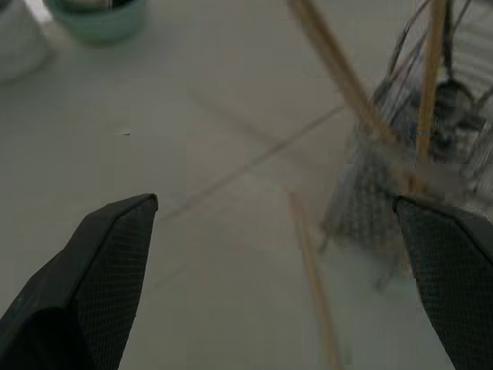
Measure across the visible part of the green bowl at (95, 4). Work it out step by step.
Real span ≈ 11.8 cm
Edges: (45, 4), (146, 4)
Apparent span = 146 − 45 = 101 px
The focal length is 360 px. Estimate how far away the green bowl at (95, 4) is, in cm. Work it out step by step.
Distance from the camera = focal length × real span ÷ apparent span = 360 × 11.8 ÷ 101 = 42.1 cm
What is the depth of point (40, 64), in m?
0.422
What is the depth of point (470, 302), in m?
0.069
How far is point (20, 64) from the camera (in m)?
0.416
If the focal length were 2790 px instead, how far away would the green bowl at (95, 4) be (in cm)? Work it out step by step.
Distance from the camera = focal length × real span ÷ apparent span = 2790 × 11.8 ÷ 101 = 326.0 cm
